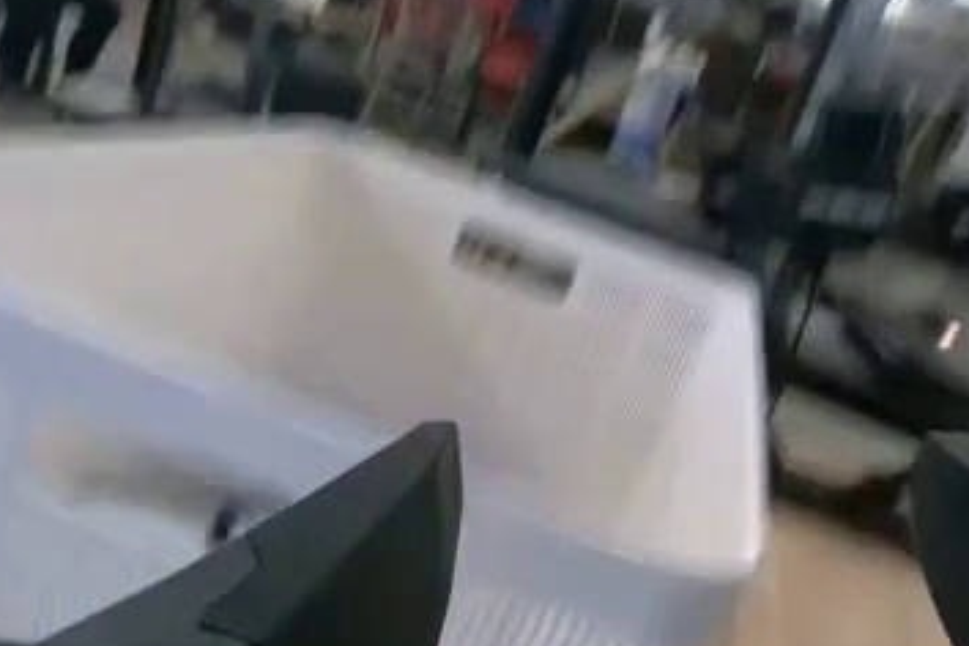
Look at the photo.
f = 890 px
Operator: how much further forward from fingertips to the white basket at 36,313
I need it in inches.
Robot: Approximately 4.2in.
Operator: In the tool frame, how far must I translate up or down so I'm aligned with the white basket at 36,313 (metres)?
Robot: You'd move 0.021m down.
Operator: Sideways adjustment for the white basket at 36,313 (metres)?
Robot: 0.152m to the left or so.
